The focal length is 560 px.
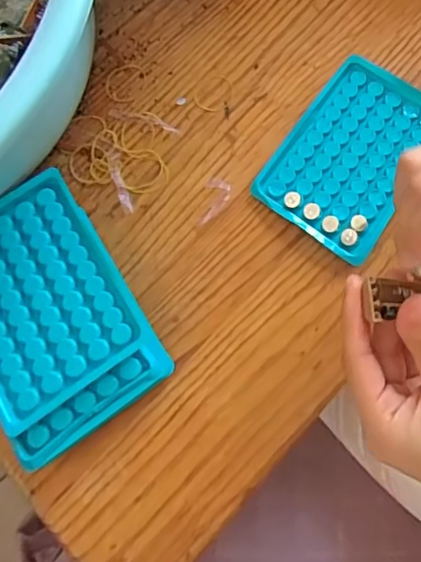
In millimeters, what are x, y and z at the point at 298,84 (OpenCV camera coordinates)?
(66, -150, 404)

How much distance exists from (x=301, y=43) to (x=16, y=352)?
11.20 inches

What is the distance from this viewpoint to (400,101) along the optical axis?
37.9 centimetres

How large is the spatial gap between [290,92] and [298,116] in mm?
21

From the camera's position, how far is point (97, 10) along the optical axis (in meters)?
0.440

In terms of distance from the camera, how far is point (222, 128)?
41.3 centimetres

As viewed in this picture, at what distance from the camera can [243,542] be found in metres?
0.470

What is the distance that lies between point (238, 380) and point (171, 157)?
16.1 cm

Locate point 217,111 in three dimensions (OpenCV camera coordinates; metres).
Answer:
(0.005, -0.129, 0.414)

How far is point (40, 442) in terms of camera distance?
0.387 m

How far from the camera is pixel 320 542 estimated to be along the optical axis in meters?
0.457

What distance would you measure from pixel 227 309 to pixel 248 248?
4.2 centimetres

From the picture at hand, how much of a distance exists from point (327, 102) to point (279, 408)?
211 mm

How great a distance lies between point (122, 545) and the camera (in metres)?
0.399

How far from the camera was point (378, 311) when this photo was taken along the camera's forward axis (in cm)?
26.1

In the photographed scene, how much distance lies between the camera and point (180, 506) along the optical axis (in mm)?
395

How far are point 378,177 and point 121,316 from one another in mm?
191

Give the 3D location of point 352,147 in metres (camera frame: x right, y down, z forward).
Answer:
(0.102, -0.096, 0.385)
